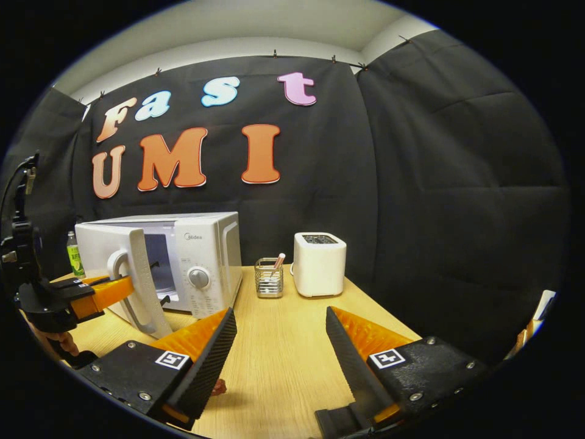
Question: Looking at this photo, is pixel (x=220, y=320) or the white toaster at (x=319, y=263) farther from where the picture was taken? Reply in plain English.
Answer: The white toaster at (x=319, y=263).

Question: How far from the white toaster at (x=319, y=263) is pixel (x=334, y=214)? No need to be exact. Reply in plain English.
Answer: Best guess: 41 centimeters.

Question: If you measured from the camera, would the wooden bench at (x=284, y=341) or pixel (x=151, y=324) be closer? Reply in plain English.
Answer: That would be pixel (x=151, y=324).

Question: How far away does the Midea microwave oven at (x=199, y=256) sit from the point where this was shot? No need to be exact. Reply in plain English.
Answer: 30 centimeters, roughly.

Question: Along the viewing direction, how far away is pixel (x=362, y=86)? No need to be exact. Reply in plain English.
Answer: I'd estimate 81 centimeters.

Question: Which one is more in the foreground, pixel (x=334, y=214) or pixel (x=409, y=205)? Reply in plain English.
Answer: Pixel (x=409, y=205) is the nearer one.

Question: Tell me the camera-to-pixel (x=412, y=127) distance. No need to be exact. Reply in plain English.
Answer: The depth is 60 centimeters.

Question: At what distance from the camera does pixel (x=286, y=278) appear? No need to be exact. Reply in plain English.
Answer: I'd estimate 58 centimeters.

